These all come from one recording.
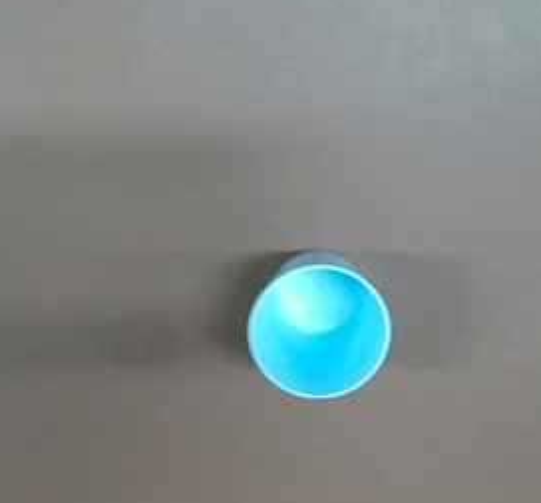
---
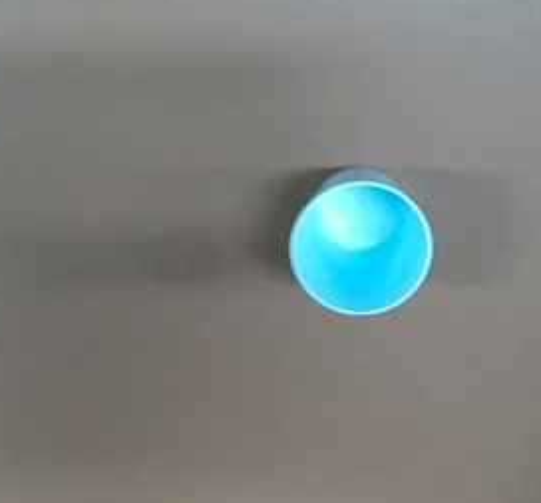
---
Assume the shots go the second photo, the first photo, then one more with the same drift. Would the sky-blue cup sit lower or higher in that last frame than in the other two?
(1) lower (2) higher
1

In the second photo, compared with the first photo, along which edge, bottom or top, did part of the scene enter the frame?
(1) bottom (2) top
1

